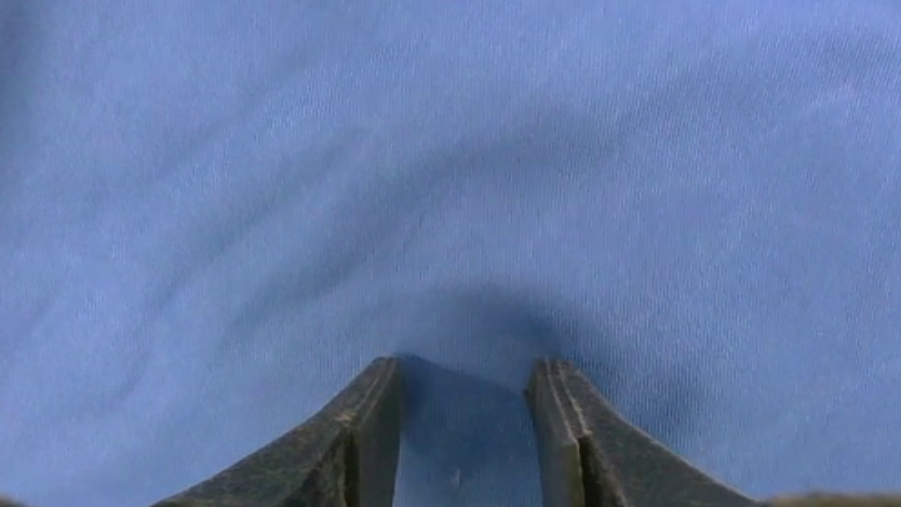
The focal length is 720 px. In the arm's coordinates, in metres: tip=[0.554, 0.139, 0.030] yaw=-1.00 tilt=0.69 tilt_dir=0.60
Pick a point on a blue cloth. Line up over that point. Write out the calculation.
Blue cloth: pixel (286, 115)
Spot straight below the gripper: (469, 367)
Gap right in the image ~ -0.034 m
Gap up in the image ~ 0.052 m
Image right, in the arm's axes = (cos(yaw), sin(yaw)) = (cos(-1.00), sin(-1.00)) = (0.540, -0.841)
Image up, in the arm's axes = (-sin(yaw), cos(yaw)) = (0.841, 0.540)
Move = gap right * image right + gap up * image up = -0.034 * (0.540, -0.841) + 0.052 * (0.841, 0.540) = (0.025, 0.057) m
Target = tip + move = (0.554, 0.139) + (0.025, 0.057) = (0.579, 0.196) m
Distance to move = sqrt(0.025**2 + 0.057**2) = 0.062 m
Already lined up (within 0.02 m)? 0.062 >= 0.02, so no
